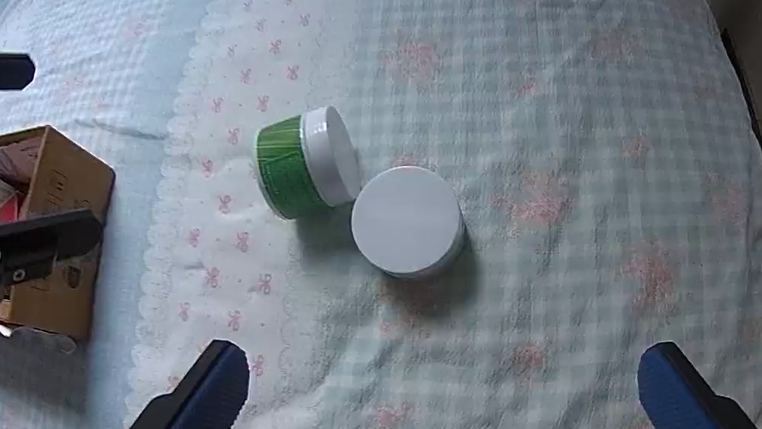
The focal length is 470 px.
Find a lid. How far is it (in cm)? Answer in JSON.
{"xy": [407, 225], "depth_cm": 27.6}
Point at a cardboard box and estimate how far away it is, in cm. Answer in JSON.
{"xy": [57, 177], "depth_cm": 28.4}
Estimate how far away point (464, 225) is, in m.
0.303
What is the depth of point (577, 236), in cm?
29.7
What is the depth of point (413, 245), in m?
0.272
